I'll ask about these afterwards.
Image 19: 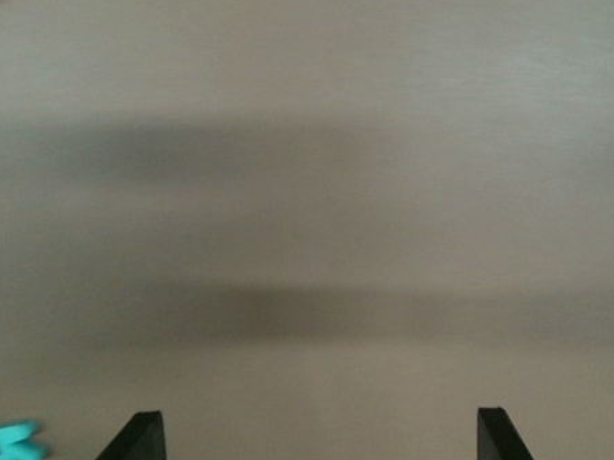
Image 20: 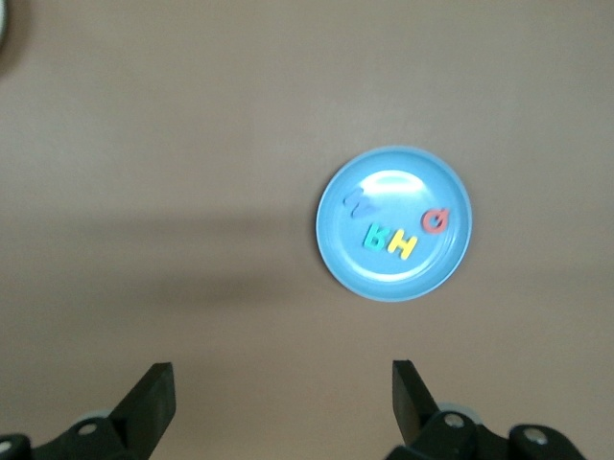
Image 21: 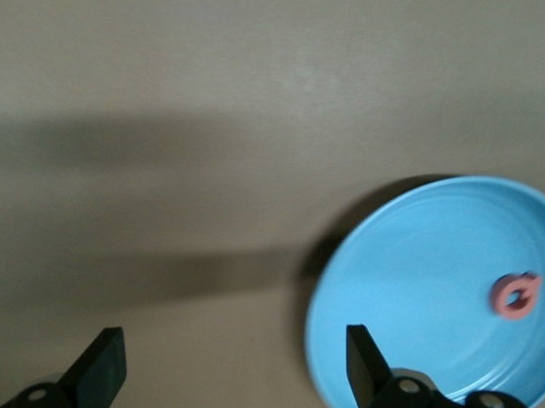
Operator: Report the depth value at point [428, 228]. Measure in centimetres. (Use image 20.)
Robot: 48.7
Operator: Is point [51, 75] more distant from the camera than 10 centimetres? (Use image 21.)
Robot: Yes.
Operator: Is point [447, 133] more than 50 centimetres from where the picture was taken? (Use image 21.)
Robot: No.
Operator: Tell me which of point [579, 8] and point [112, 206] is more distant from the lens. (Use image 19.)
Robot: point [112, 206]
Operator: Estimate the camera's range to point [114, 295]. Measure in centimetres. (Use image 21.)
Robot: 24.1
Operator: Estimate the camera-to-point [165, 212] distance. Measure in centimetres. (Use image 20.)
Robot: 49.3
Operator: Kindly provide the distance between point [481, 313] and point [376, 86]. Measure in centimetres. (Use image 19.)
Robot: 13.0
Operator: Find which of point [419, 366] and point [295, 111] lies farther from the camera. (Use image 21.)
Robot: point [419, 366]
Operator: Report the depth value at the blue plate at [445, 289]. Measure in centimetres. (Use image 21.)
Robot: 27.1
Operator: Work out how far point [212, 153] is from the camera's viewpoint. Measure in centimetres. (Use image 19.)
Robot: 27.3
